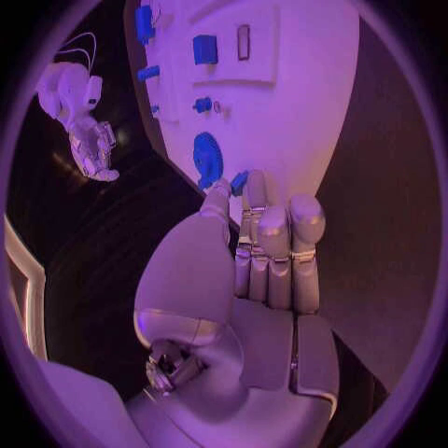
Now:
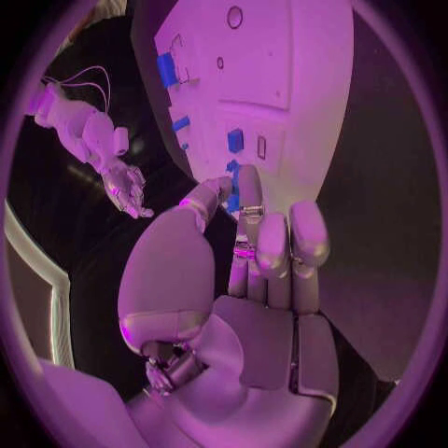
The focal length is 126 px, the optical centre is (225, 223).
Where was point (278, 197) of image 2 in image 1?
[273, 130]
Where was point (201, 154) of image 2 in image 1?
[171, 113]
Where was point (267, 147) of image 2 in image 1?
[252, 39]
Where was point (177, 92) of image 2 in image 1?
[153, 45]
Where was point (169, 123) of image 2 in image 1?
[145, 93]
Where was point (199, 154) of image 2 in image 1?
[169, 114]
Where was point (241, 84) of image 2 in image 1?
out of view
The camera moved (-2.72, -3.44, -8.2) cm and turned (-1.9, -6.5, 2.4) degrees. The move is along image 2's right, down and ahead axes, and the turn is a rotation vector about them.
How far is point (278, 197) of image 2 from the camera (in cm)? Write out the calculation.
In image 1: (273, 130)
Lens distortion: too large to triangulate
Depth by eye ≈ 15.9 cm
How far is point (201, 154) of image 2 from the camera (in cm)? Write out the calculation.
In image 1: (171, 113)
Lens distortion: too large to triangulate
Depth by eye ≈ 26.6 cm
